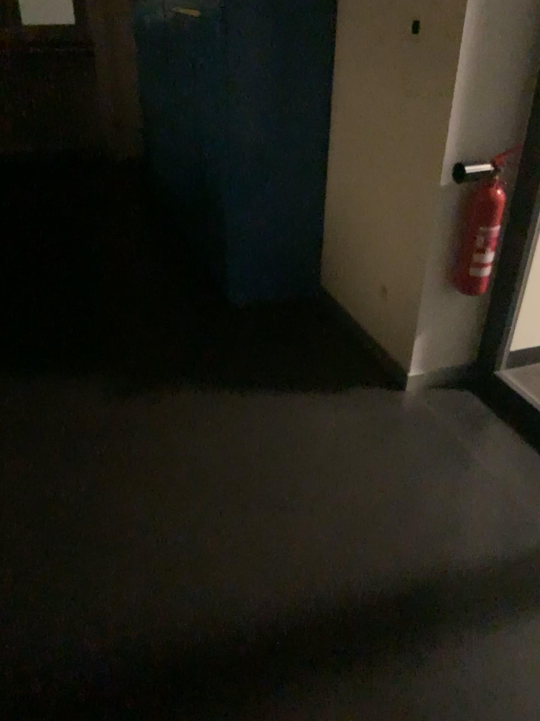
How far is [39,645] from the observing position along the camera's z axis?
5.00 feet

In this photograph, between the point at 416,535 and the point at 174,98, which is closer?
the point at 416,535

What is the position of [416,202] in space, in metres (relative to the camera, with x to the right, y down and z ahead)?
(0.54, -0.55, 2.23)

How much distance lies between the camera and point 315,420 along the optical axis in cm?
233

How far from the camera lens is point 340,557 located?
1.76 metres

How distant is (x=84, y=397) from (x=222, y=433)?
614mm

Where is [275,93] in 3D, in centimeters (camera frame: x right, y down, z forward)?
(3, -115, 267)

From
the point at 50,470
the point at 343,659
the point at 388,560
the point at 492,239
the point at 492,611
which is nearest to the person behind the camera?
the point at 343,659

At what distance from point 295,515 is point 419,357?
93 centimetres

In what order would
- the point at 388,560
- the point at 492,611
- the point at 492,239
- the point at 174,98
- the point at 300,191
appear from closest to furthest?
1. the point at 492,611
2. the point at 388,560
3. the point at 492,239
4. the point at 300,191
5. the point at 174,98

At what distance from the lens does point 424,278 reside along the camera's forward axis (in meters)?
2.31

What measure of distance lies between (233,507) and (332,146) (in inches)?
68.9

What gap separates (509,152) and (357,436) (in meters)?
1.15

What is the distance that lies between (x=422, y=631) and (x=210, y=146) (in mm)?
2322

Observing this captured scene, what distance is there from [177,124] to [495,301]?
2.03 m

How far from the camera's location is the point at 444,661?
1494 mm

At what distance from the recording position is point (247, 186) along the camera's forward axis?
2832mm

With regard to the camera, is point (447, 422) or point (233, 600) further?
point (447, 422)

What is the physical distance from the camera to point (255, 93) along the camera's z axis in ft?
8.62

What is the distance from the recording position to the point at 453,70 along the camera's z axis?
1923mm

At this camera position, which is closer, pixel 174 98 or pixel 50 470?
pixel 50 470

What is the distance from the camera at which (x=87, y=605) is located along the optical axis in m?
1.62

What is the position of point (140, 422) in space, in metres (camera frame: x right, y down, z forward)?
(-0.49, 0.27, 2.31)
